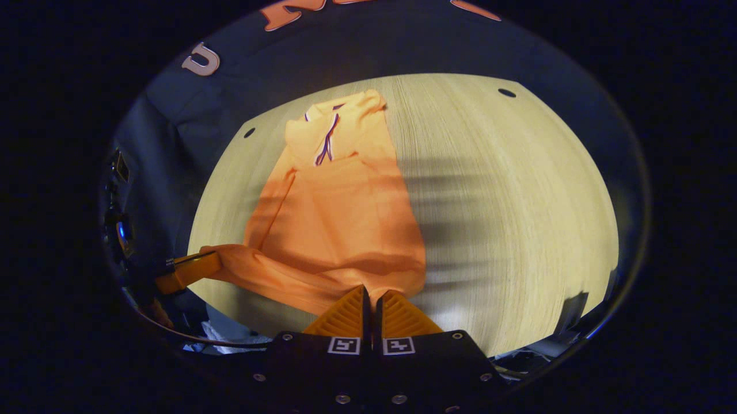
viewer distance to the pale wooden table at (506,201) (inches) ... 7.9
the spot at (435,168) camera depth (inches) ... 10.0
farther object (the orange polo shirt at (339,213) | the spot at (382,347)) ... orange polo shirt at (339,213)
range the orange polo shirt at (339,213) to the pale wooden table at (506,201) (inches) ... 9.0
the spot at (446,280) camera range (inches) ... 7.2
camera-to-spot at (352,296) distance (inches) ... 5.1
